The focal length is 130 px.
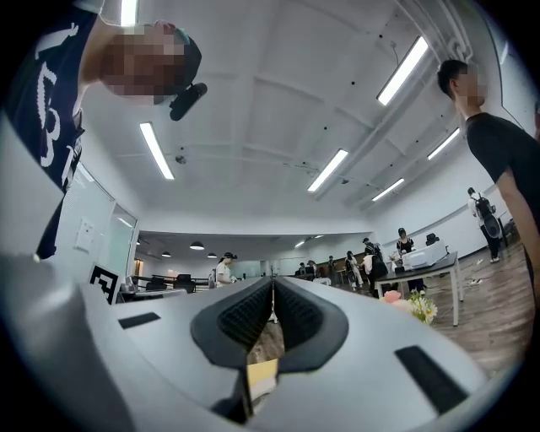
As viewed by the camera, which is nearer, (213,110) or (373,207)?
(213,110)

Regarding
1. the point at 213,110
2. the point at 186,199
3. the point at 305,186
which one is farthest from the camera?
the point at 305,186

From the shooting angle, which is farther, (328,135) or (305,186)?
(305,186)

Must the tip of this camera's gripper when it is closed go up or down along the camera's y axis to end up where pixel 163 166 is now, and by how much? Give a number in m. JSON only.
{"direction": "up", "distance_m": 0.982}

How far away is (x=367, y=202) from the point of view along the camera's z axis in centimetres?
504.2

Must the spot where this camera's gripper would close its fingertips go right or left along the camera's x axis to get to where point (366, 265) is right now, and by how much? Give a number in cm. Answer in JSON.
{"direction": "right", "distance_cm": 184.5}

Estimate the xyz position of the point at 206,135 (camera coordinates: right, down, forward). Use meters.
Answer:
(-1.500, -1.807, 2.450)

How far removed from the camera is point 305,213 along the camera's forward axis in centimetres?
438.2

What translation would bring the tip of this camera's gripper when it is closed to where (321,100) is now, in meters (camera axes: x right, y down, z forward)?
(0.998, -2.326, 1.844)

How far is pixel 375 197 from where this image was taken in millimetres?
3745

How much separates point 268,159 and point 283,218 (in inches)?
72.36

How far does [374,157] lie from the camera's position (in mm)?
2984

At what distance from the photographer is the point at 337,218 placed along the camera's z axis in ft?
15.383

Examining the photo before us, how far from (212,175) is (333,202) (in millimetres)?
4672

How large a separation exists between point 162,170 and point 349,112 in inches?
159.79

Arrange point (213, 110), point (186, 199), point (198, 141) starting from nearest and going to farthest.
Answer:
1. point (213, 110)
2. point (198, 141)
3. point (186, 199)

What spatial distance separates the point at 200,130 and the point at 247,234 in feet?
9.381

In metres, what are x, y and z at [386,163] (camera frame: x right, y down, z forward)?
(3.626, -1.640, 3.109)

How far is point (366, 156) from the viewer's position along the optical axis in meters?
2.948

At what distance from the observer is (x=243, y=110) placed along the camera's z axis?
2.075 meters

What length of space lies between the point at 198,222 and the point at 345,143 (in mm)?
4438

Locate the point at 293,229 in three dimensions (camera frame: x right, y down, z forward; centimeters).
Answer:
(65.7, 47.8, 393.5)

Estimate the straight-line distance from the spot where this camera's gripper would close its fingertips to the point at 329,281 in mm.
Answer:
4948

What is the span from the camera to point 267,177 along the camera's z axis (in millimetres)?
3897

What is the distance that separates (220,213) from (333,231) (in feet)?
12.674

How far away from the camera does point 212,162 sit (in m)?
3.134

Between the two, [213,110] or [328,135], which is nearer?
[213,110]
